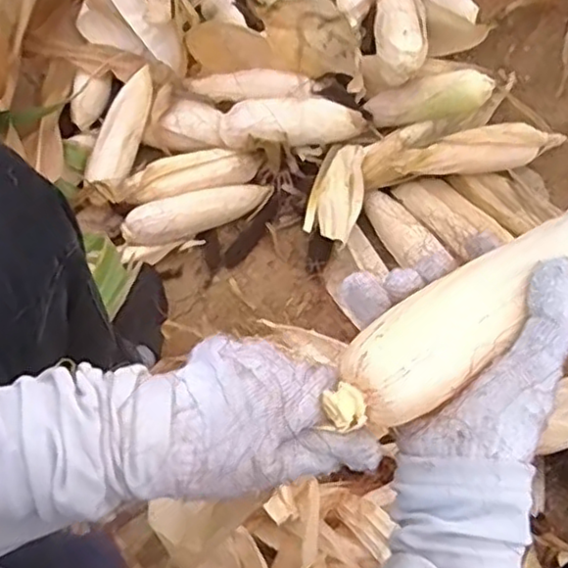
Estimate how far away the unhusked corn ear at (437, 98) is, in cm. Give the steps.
Edges: (363, 108), (495, 83)
Real size ≈ 18.4 cm
Size in pixels = √((495 − 363)² + (108 − 83)²) = 134 px
Focal length ≈ 670 px
Distance = focal length × real size / size in pixels = 670 × 18.4 / 134 = 92.0 cm
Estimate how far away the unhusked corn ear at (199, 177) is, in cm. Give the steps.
Edges: (122, 187), (262, 160)
Real size ≈ 20.2 cm
Size in pixels = √((262 − 122)² + (187 − 160)²) = 143 px
Distance = focal length × real size / size in pixels = 670 × 20.2 / 143 = 94.6 cm
